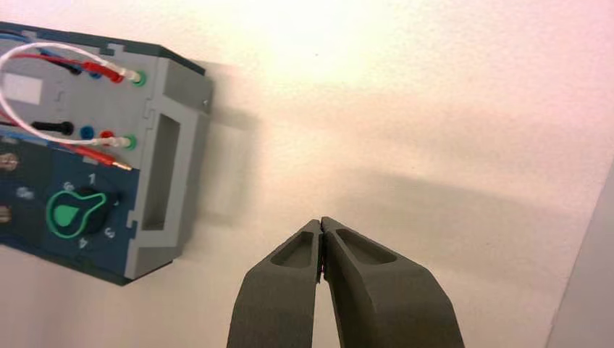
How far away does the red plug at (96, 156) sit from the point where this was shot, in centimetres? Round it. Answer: 25 cm
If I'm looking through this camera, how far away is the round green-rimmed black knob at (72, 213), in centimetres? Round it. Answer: 26 cm
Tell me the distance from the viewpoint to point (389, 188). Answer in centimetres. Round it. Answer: 30 cm
